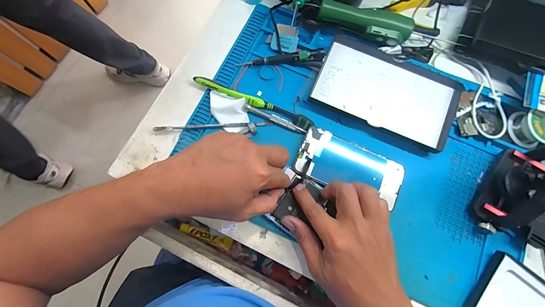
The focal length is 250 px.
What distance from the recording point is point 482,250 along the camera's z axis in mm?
331

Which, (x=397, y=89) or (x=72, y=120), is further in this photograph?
(x=72, y=120)

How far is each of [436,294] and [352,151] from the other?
20.4 centimetres

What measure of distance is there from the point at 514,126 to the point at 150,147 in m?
0.527

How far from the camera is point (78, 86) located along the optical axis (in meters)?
1.199

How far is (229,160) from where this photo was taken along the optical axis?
24.6 cm

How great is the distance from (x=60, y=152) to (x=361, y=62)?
4.638 ft

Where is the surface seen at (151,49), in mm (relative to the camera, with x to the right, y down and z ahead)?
(-704, -602, 1474)

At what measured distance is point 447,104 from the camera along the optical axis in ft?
1.213

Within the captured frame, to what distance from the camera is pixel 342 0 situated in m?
0.397

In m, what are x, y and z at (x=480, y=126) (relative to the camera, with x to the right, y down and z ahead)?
(0.298, -0.038, 0.363)

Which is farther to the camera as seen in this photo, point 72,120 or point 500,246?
point 72,120

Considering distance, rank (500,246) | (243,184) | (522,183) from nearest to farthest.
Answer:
1. (243,184)
2. (522,183)
3. (500,246)

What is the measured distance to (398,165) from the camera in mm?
353

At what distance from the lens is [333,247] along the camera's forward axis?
0.862ft

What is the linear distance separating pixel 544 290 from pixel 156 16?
1803 millimetres

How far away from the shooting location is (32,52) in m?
1.123

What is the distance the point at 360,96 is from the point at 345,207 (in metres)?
0.178

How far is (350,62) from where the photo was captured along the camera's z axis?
1.247ft

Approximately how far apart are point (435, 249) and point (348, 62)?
283mm

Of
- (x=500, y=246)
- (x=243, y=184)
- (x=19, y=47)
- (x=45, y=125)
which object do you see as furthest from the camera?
(x=45, y=125)

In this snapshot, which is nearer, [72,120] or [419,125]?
[419,125]

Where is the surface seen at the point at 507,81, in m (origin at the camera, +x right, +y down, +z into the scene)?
(0.372, -0.113, 0.401)
